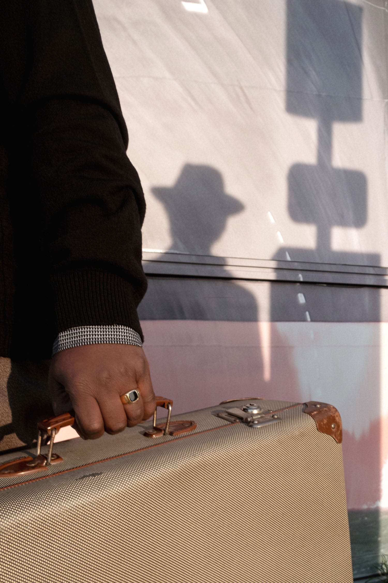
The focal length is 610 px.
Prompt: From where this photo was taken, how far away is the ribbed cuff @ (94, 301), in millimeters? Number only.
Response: 576

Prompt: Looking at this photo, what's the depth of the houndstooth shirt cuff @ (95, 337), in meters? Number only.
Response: 0.570

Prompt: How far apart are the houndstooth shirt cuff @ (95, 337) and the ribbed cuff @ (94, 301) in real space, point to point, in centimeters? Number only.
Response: 3.4

